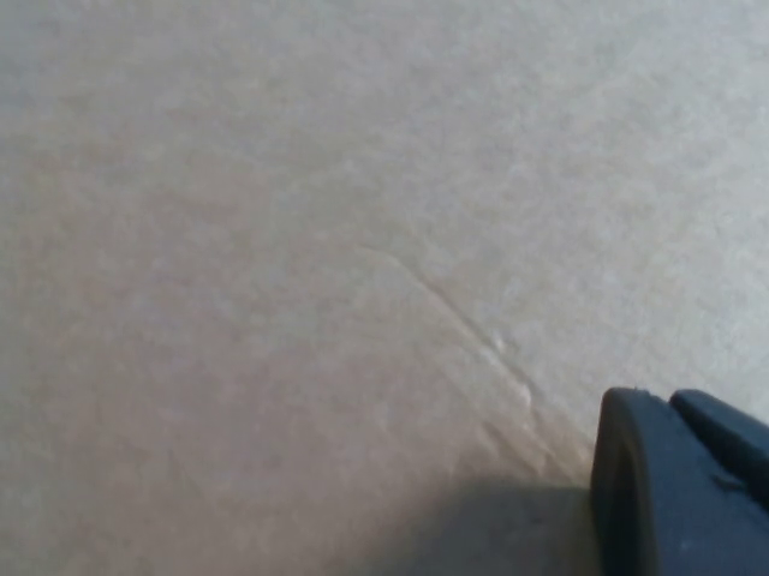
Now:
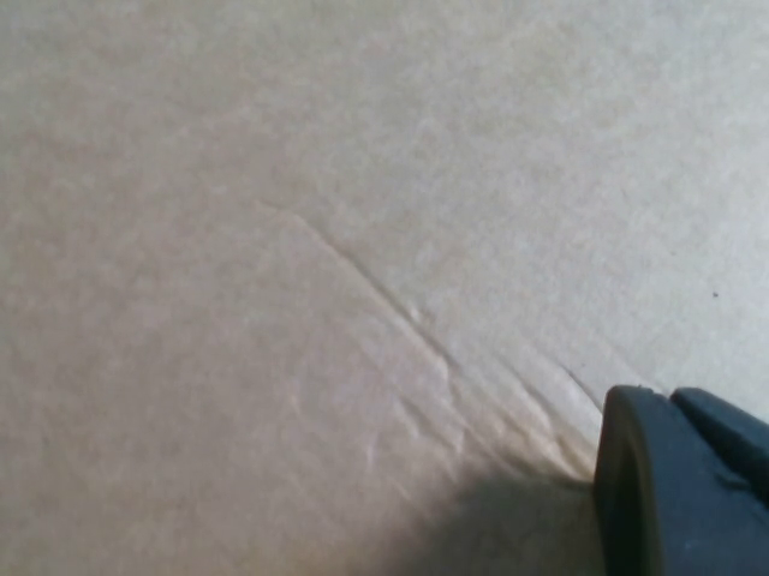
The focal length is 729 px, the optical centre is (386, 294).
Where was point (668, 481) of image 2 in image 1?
on the gripper
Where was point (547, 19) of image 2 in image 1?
[638, 69]
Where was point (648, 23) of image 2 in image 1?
[743, 68]
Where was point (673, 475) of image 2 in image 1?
on the gripper
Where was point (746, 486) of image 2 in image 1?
on the gripper
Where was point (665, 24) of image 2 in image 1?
[761, 69]
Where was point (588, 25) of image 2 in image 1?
[680, 73]
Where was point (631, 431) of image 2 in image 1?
on the gripper
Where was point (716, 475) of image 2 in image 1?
on the gripper
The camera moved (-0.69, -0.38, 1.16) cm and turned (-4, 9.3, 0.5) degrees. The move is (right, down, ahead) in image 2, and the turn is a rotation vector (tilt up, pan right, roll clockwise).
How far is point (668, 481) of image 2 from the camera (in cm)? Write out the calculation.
Same point in image 1: it moves with the camera, so can't triangulate
Depth ≈ 8.3 cm
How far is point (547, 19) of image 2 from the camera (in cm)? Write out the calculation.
Same point in image 1: (638, 69)
Lens distortion: small
Corrected for the turn = (638, 69) rotated by (4, -9.3, -0.5) degrees = (514, 21)
Parallax in x = 514 - 547 = -33 px
Pixels from centre = 514 - 386 = 128 px
Depth = (focal length × move right - pixels from centre × move ahead) / parallax = (729 × (-0.69) - 128 × 1.16) / (-33) = (-503.01 - 148.48) / (-33) = -651.49 / (-33) = 19.7 cm
